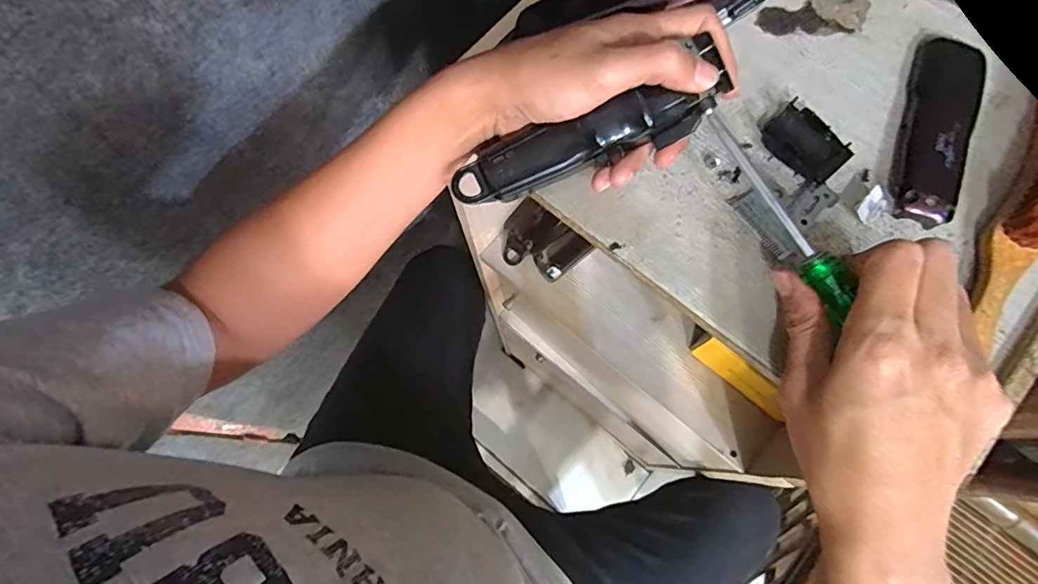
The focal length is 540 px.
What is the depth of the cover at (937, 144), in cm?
35.3
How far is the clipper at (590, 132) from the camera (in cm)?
33.2
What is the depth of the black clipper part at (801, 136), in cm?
35.4
